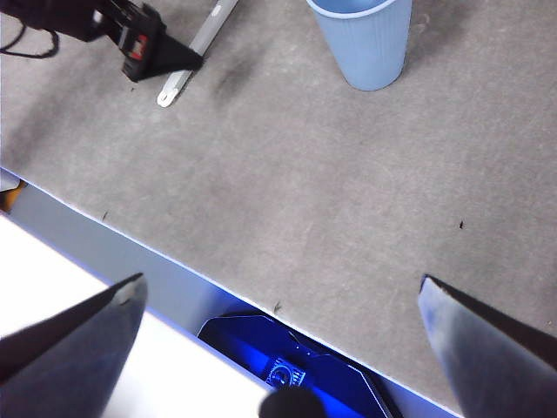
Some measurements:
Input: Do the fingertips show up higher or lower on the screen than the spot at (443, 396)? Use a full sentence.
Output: The fingertips are higher in the image.
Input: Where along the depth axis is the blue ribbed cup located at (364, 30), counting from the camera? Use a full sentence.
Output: The camera is separated from the blue ribbed cup located at (364, 30) by 0.283 m.
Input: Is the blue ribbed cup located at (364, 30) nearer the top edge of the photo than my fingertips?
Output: Yes.
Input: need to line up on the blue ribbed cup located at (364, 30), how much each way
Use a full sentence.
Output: The horizontal and vertical correction to target the blue ribbed cup located at (364, 30) is 0.057 m to the right and 0.088 m up.
